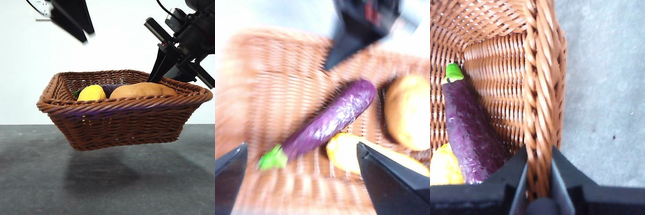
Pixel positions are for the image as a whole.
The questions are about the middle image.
required lateral move for the potato seen at (413, 112)	right
the corn seen at (346, 152) L/R of the gripper	right
wrist image vertical delta from the tool axis to the corn seen at (346, 152)	6 centimetres down
